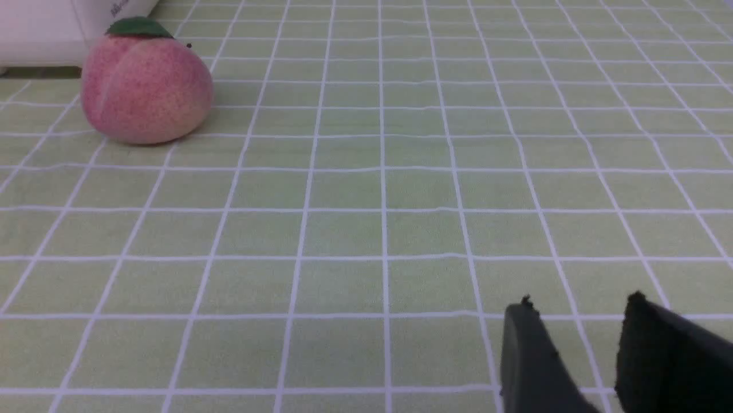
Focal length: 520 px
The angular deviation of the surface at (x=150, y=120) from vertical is 5°.
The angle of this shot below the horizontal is 42°.
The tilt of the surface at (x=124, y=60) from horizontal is 46°.
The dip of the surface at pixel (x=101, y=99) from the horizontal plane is 68°.
